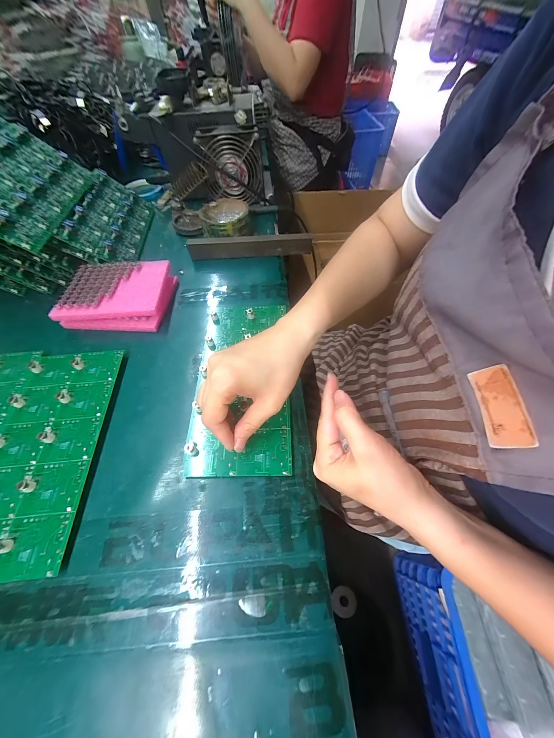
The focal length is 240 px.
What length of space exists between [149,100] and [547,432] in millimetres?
1013

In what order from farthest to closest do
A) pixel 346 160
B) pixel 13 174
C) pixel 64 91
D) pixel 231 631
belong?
pixel 346 160 → pixel 64 91 → pixel 13 174 → pixel 231 631

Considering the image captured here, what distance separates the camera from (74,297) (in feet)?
1.089

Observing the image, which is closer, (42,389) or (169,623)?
(169,623)

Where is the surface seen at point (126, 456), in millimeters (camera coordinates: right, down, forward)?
(-156, 91, 251)

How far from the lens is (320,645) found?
0.579 ft

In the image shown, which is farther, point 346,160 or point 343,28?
point 346,160

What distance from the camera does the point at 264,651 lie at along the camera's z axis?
0.175 m

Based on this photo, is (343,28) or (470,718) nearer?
(470,718)

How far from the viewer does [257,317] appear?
347mm

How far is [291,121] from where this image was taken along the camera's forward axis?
0.897m

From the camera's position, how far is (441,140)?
21.4cm

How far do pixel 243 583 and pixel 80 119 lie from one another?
2.652 ft

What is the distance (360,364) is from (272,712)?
0.320m

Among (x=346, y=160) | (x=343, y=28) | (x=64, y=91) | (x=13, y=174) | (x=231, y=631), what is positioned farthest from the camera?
(x=346, y=160)

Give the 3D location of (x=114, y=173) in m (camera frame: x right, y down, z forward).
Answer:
(-0.373, -0.448, 0.553)

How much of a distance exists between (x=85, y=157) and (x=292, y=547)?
0.788 metres

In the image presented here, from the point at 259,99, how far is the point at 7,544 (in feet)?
3.836

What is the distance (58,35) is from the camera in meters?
0.776

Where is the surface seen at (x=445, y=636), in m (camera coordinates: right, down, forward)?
(0.359, 0.572, 0.516)

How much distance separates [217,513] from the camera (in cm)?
22.3

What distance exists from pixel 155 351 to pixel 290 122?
1.084 meters

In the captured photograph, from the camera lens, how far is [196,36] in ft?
3.185
